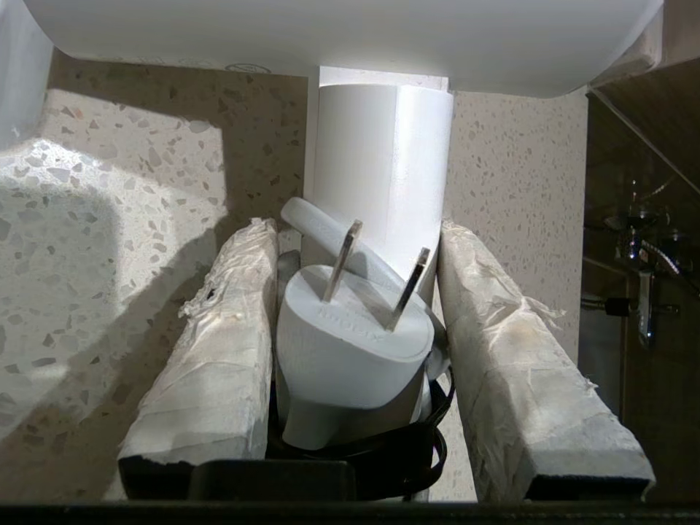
Give the depth of the spot at pixel x=641, y=252 relative to the camera.
A) 194 mm B) 346 mm C) 1099 mm D) 616 mm
Answer:
D
What is the distance between the camera and the spot at pixel x=627, y=251?
A) 147 mm B) 301 mm C) 615 mm
Answer:
C
What's the camera's distance to the spot at pixel x=639, y=242?
A) 613 mm B) 310 mm
Answer:
A
